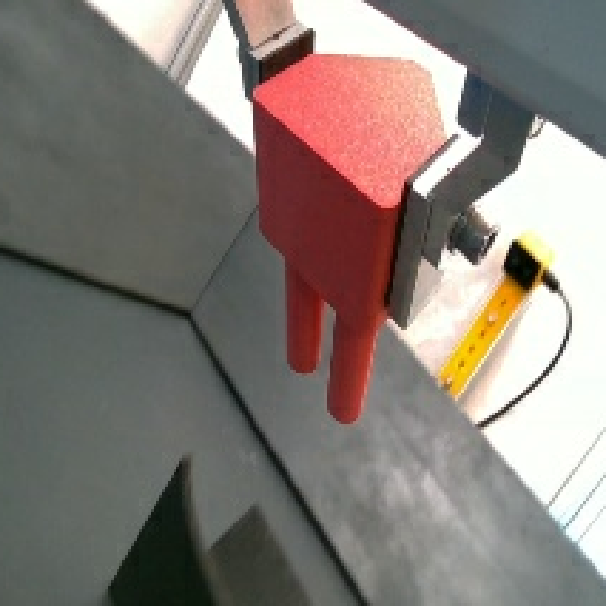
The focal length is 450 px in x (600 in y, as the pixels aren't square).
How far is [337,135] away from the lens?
0.121 meters

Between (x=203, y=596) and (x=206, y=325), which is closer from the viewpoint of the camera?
(x=203, y=596)

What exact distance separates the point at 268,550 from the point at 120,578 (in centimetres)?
10.1

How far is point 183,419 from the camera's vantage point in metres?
0.405

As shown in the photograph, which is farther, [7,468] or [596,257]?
[596,257]

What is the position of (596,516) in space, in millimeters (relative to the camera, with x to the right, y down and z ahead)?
(325, 177, 477)

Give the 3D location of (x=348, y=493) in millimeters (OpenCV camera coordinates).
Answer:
(46, 144, 443)

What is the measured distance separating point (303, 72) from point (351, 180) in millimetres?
40

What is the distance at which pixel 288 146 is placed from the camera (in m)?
0.124

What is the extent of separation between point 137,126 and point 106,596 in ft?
1.237

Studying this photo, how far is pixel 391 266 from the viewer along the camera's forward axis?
0.394 feet

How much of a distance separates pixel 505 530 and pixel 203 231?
1.421 feet

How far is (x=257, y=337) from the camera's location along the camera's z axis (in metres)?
0.542

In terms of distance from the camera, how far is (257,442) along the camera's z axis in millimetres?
471

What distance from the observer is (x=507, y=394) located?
1.914 ft

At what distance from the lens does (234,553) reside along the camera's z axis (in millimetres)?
303

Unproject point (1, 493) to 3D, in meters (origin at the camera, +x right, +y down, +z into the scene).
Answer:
(-0.161, 0.076, 0.237)

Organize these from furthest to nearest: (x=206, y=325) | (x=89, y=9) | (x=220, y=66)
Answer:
(x=220, y=66), (x=206, y=325), (x=89, y=9)

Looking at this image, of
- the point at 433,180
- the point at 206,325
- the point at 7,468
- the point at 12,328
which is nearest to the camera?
the point at 433,180

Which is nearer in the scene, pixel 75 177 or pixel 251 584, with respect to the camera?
pixel 251 584

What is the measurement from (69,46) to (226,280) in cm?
25.7

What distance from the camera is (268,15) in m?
0.134

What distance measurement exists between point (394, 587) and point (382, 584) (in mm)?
10
